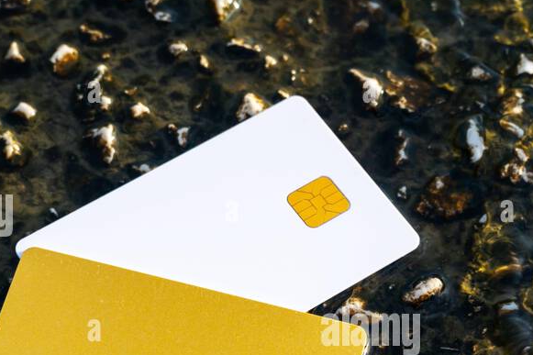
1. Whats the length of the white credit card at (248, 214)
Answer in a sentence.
I make the white credit card at (248, 214) about 9.4 centimeters.
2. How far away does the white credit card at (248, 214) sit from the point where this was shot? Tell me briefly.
Roughly 37.9 centimeters.
